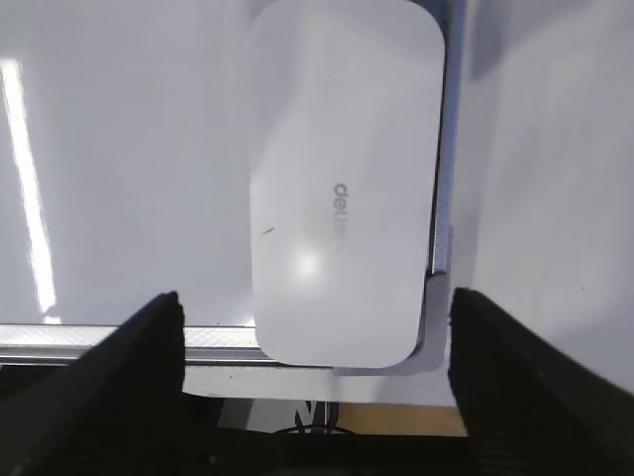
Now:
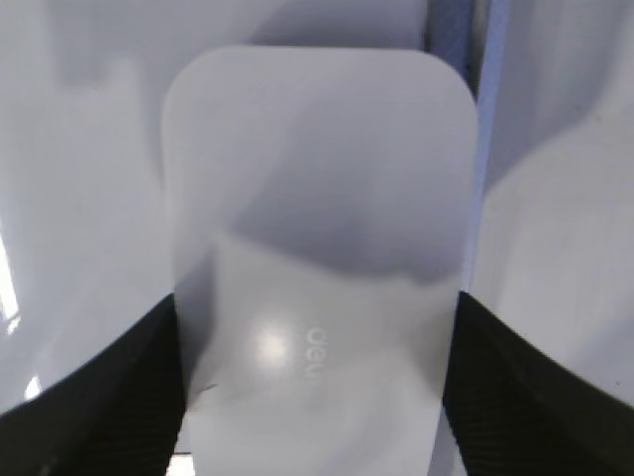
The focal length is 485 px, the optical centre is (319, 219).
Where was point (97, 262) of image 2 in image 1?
[189, 170]
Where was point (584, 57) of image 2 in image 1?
[533, 21]
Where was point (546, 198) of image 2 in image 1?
[513, 128]
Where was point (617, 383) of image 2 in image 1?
[583, 288]
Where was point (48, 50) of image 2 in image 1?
[170, 17]
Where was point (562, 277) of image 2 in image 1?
[530, 193]
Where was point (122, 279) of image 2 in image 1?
[205, 184]
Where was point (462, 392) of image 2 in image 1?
on the gripper
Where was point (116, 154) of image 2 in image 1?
[208, 89]
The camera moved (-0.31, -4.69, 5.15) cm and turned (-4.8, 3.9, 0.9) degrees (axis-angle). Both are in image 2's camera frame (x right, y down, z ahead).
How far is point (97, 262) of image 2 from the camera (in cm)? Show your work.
Match in image 1: (189, 170)
Lens distortion: small
Corrected for the turn = (189, 170) rotated by (4.8, -3.9, -0.9) degrees = (150, 129)
Disparity in y = 129 - 262 = -133 px
Pixels from centre = 129 - 219 = -90 px
Depth = (focal length * move down - pixels from centre * move ahead) / disparity = (485 * (-4.69) - (-90) * 5.15) / (-133) = (-2274.65 - (-463.5)) / (-133) = -1811.15 / (-133) = 13.6 cm
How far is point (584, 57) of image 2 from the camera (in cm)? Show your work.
Match in image 1: (533, 21)
Lens distortion: small
Corrected for the turn = (533, 21) rotated by (4.8, -3.9, -0.9) degrees = (499, -25)
Disparity in x = 499 - 584 = -85 px
Pixels from centre = 499 - 319 = 180 px
Depth = (focal length * move right - pixels from centre * move ahead) / disparity = (485 * (-0.31) - 180 * 5.15) / (-85) = (-150.35 - 927) / (-85) = -1077.35 / (-85) = 12.7 cm
